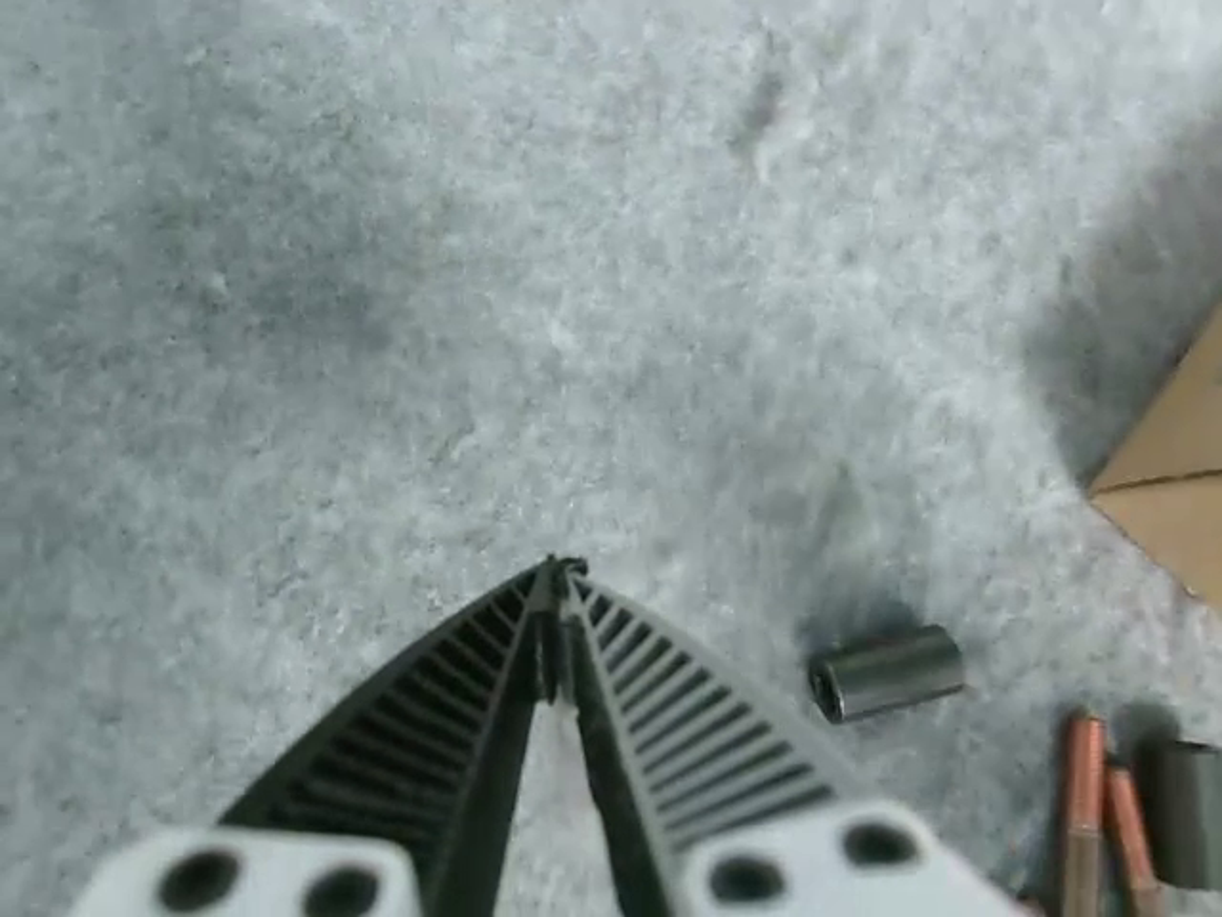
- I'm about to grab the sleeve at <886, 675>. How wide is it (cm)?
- Around 1.6 cm
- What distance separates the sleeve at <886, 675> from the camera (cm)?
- Around 20.3 cm
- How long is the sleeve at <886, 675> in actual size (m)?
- Around 0.035 m
